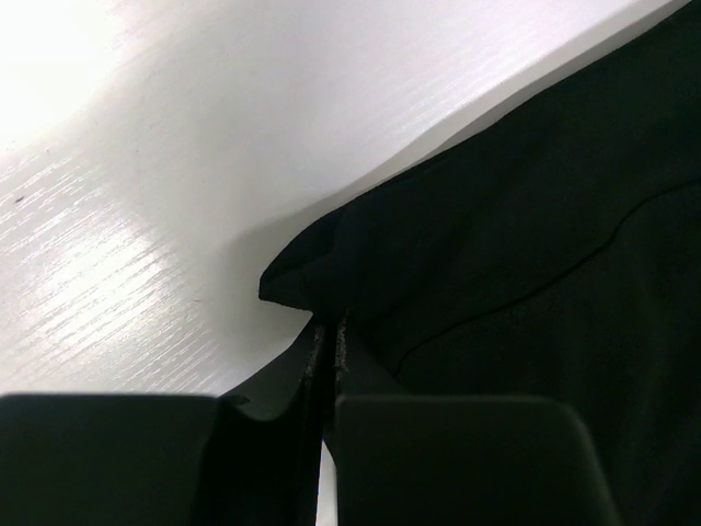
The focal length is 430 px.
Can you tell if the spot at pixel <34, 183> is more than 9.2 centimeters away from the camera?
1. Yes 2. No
1.
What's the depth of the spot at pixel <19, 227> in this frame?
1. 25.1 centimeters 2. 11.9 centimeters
2.
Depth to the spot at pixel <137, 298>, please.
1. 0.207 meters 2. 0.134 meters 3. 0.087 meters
2.
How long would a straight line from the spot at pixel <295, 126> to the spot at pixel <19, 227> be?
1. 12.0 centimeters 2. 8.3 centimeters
2.
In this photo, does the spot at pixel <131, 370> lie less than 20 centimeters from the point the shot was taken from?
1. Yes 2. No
1.
